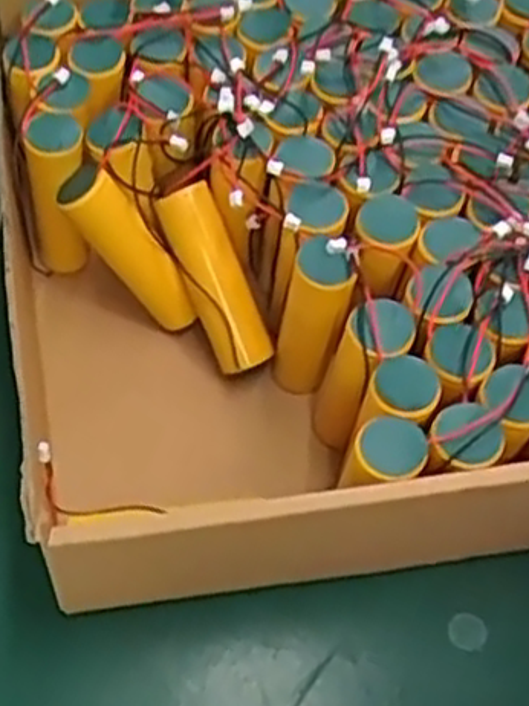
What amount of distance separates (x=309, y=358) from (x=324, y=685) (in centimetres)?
11.9

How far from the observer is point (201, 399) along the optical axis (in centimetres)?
39.2

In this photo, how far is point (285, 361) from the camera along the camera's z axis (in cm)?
38.5

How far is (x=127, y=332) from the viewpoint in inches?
15.76

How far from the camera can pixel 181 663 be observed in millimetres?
335

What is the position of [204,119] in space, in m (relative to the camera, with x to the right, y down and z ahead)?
(-0.023, -0.085, 0.371)

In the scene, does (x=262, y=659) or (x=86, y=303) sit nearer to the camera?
(x=262, y=659)

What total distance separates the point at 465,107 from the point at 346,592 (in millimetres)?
179

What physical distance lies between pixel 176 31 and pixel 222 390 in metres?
0.138

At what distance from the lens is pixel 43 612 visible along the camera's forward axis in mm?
337

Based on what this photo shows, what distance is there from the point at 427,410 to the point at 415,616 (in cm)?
8.5

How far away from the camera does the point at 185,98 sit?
0.367m

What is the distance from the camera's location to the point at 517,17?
405 millimetres

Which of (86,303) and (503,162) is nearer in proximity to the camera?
(503,162)

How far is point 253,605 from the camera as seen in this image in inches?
13.70

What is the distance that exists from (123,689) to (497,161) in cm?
22.2

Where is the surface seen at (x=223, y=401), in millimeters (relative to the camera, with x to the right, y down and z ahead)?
(-16, 19, 394)

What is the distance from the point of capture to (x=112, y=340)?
39.8cm

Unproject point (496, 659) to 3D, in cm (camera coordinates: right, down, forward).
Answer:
(8.0, 10.7, 34.8)

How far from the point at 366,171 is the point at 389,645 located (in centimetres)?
16.5
